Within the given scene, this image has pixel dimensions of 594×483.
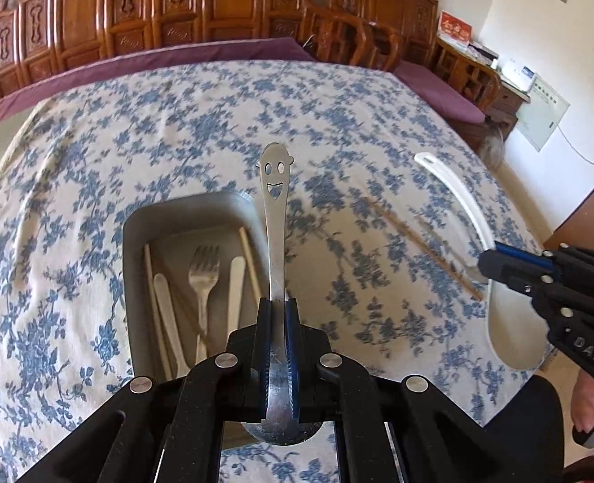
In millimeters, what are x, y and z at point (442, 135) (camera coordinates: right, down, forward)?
(326, -231, 520)

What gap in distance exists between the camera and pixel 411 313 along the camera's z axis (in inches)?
10.69

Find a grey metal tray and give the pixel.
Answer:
(130,246)

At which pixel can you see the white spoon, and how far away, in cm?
(471, 202), 15.2 cm

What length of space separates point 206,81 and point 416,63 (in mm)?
1392

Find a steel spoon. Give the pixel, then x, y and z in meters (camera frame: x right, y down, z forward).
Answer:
(274,206), at (-0.010, -0.016, 0.126)

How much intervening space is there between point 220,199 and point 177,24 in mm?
1143

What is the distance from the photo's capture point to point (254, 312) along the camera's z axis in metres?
0.243

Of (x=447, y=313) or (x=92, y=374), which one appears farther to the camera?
(x=447, y=313)

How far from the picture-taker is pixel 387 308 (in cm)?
27.0

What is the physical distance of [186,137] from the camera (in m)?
0.363

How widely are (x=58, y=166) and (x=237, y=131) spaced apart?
0.295 meters

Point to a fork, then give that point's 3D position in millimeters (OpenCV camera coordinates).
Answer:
(202, 278), at (-83, 33, 232)

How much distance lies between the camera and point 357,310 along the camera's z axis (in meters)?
0.264

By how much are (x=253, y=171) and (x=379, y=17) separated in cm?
136.7

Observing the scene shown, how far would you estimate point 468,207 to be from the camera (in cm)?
15.3

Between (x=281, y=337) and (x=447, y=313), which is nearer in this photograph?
(x=281, y=337)

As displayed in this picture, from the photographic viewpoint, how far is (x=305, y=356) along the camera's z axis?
0.085 meters

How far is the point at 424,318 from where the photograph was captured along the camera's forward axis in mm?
270

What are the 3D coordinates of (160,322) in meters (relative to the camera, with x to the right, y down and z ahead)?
(-0.119, 0.072, 0.215)

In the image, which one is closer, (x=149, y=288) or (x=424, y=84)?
(x=149, y=288)
